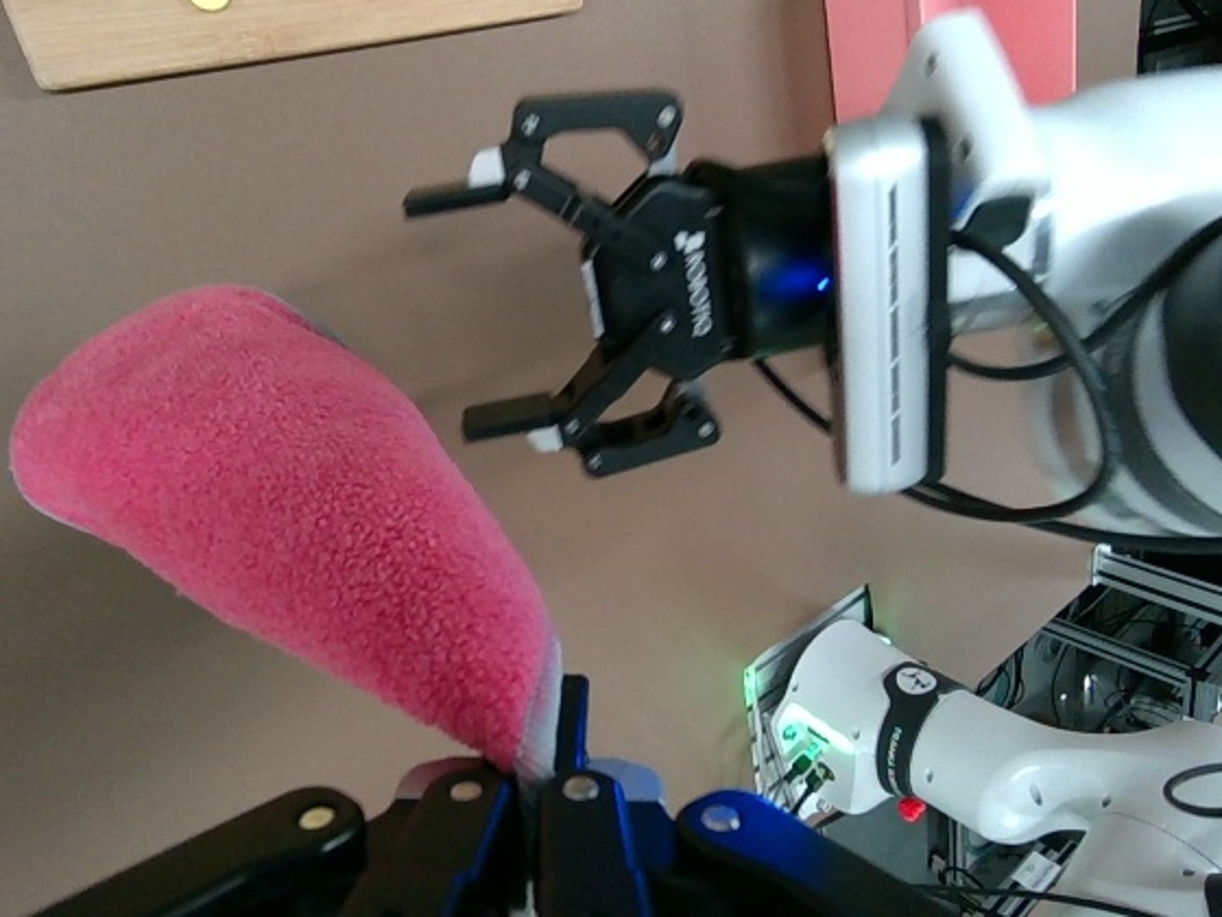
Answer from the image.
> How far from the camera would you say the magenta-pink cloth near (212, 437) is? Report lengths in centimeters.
approx. 14.7 cm
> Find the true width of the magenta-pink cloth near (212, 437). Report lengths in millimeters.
approx. 52 mm
